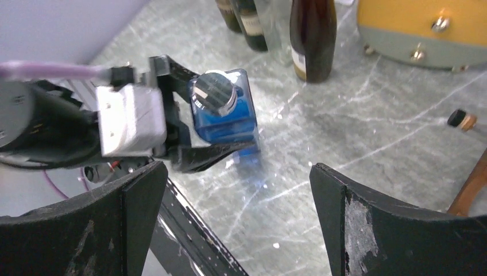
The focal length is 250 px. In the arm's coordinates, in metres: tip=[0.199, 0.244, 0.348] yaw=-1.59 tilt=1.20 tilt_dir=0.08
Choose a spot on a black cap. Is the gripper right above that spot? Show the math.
Black cap: pixel (459, 114)
Going straight down, the gripper lands at: (289, 202)
Offset right in the image: about 0.267 m
Offset up in the image: about 0.121 m
Image right, in the arm's axes = (cos(yaw), sin(yaw)) = (cos(-1.59), sin(-1.59)) = (-0.019, -1.000)
Image up, in the arm's axes = (-sin(yaw), cos(yaw)) = (1.000, -0.019)
Move = offset right * image right + offset up * image up = 0.267 * (-0.019, -1.000) + 0.121 * (1.000, -0.019) = (0.116, -0.269) m
Goal = tip + move = (0.199, 0.244) + (0.116, -0.269) = (0.315, -0.025) m
Length of the move = sqrt(0.116^2 + (-0.269)^2) = 0.293 m
Lined up (within 0.02 m)? 0.293 >= 0.02, so no
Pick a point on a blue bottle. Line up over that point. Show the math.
Blue bottle: pixel (222, 103)
Going straight down, the gripper lands at: (289, 202)
Offset right in the image: about -0.030 m
Offset up in the image: about 0.067 m
Image right, in the arm's axes = (cos(yaw), sin(yaw)) = (cos(-1.59), sin(-1.59)) = (-0.019, -1.000)
Image up, in the arm's axes = (-sin(yaw), cos(yaw)) = (1.000, -0.019)
Move = offset right * image right + offset up * image up = -0.030 * (-0.019, -1.000) + 0.067 * (1.000, -0.019) = (0.068, 0.029) m
Goal = tip + move = (0.199, 0.244) + (0.068, 0.029) = (0.267, 0.273) m
Length of the move = sqrt(0.068^2 + 0.029^2) = 0.074 m
Lined up before moving (within 0.02 m)? 0.074 >= 0.02, so no
